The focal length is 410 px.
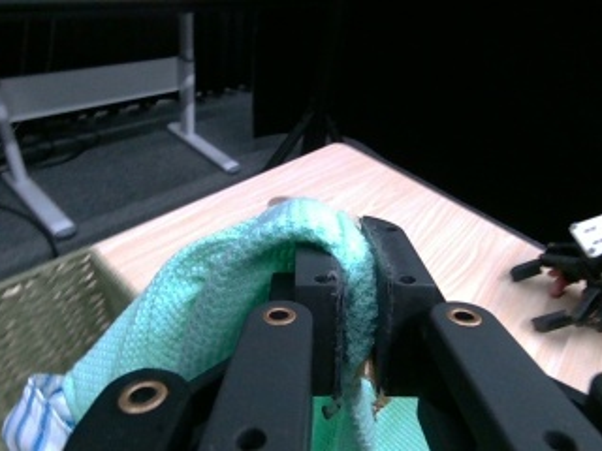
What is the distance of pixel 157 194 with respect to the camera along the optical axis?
1.68 meters

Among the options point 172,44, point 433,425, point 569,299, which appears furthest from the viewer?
point 172,44

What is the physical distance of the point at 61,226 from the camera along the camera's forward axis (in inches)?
54.79

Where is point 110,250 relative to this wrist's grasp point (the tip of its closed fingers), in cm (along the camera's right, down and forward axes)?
(-24.4, 2.4, 38.4)

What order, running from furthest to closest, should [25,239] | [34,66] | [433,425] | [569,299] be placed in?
[34,66] > [25,239] > [569,299] > [433,425]

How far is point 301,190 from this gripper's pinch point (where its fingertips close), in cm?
55.1

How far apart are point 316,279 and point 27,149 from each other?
205.5 centimetres

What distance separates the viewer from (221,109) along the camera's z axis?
7.865 feet

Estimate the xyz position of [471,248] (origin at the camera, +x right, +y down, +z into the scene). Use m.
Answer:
(0.259, 0.036, 0.613)

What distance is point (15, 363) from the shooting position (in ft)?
1.11

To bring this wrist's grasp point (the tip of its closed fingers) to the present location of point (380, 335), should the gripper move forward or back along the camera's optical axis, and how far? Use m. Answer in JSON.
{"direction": "back", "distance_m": 0.028}

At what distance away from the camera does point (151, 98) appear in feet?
7.26

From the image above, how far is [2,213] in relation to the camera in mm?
1465

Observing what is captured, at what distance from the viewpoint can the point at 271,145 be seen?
214.5 cm

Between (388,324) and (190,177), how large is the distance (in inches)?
71.08

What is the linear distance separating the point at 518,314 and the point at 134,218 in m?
1.38

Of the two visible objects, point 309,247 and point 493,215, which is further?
point 493,215

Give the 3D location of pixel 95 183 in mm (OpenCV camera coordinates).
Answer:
(-840, -173, 1672)

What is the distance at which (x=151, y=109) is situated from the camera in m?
2.23

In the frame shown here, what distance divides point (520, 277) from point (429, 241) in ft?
0.43

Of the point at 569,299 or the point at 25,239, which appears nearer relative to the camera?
the point at 569,299

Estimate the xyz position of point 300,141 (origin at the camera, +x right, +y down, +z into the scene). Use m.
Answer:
(-0.003, -0.417, 2.031)

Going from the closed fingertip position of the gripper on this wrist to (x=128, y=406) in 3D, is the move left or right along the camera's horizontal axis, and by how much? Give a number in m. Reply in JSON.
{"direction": "left", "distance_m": 0.036}

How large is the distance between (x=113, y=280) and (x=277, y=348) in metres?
0.30

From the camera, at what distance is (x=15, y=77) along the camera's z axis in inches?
56.67

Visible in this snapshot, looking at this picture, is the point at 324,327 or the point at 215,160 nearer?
the point at 324,327

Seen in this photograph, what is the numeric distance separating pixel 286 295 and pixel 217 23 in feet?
8.24
